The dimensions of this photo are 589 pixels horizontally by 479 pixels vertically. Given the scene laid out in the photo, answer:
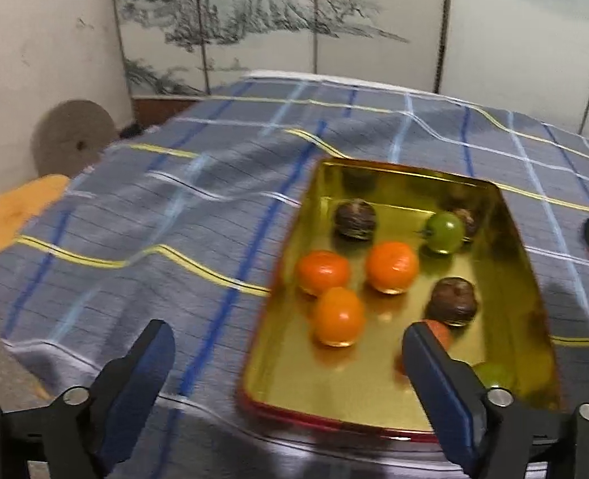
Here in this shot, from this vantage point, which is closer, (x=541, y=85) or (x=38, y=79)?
(x=541, y=85)

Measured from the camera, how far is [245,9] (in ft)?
3.653

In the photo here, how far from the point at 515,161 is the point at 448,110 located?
0.433 ft

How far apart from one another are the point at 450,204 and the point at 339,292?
6.78 inches

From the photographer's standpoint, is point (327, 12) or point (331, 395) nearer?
point (331, 395)

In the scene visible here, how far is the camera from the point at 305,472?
6.34 inches

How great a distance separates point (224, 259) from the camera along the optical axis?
0.277 m

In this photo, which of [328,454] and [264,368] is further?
[264,368]

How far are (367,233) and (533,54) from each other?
0.894m

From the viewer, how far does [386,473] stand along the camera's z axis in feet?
0.521

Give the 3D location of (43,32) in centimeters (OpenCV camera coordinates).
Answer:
(-107.4, -88.3, 100.4)

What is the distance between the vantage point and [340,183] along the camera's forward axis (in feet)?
1.071

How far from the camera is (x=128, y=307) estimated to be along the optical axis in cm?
21.7

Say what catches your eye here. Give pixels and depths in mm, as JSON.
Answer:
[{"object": "gold tin tray", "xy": [526, 278], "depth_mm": 209}]

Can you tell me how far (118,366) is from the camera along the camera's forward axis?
0.081 meters

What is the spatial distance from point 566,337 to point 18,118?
171.3 centimetres

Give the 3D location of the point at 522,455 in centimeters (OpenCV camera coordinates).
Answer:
(4.8, 4.6, 5.1)

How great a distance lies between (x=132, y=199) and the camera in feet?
1.032
